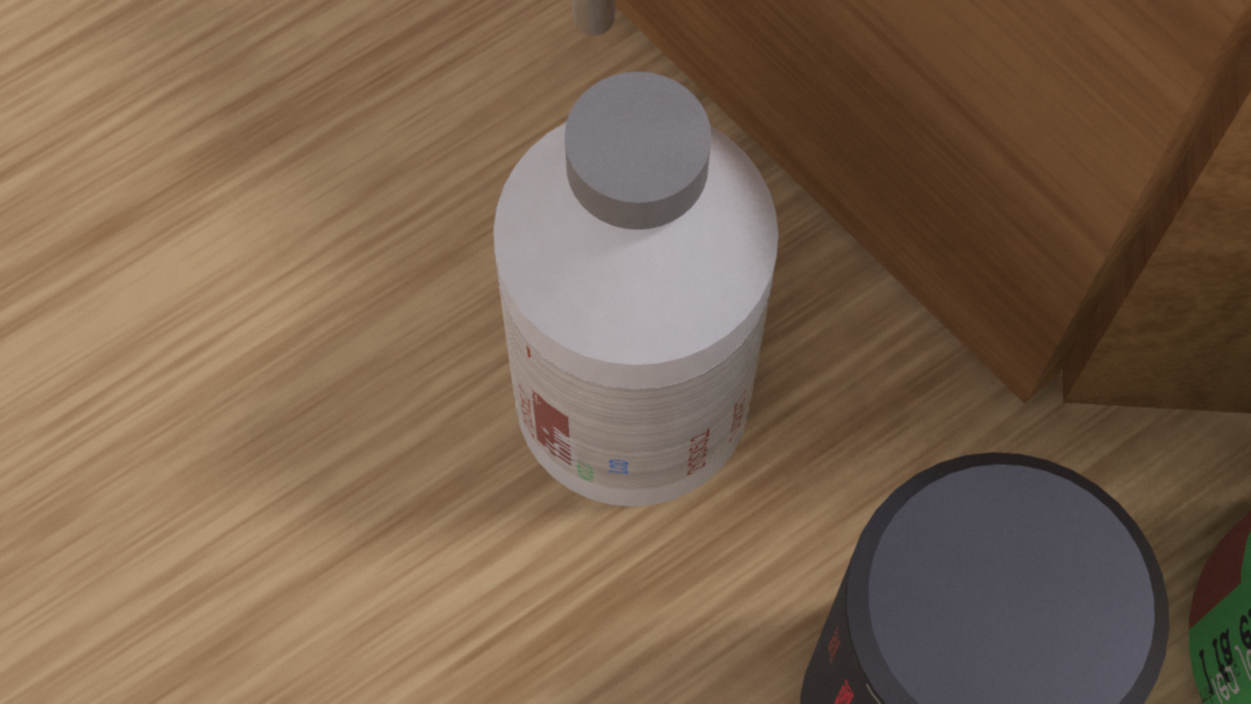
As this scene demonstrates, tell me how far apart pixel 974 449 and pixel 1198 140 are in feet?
0.474

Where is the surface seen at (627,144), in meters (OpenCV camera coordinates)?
(0.000, -0.042, 0.414)

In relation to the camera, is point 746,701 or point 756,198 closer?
point 756,198

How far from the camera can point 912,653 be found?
40.7 cm

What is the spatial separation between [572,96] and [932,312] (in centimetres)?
12.2

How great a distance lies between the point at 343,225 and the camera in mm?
575

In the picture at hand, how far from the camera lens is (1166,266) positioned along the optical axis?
46.9 centimetres

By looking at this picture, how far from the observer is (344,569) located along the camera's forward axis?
53.8 cm

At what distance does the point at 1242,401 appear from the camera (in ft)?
1.796

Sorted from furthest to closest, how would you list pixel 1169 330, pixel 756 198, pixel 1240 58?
pixel 1169 330 > pixel 756 198 > pixel 1240 58

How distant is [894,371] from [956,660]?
6.44 inches

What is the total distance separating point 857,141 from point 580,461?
0.360 feet

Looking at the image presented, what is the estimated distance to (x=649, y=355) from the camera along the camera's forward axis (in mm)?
445

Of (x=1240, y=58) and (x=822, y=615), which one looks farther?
(x=822, y=615)

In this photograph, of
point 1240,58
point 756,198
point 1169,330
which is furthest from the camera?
point 1169,330

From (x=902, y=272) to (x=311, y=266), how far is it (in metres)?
0.165

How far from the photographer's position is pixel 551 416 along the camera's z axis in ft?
1.638

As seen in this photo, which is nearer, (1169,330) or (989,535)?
(989,535)

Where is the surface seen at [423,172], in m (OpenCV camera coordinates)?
(-0.058, -0.051, 0.581)

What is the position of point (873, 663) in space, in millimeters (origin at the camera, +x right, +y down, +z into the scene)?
(50, 63, 408)

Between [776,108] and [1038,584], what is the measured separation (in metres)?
0.187

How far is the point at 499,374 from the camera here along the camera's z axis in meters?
0.559

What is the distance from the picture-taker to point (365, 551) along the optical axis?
1.772 feet
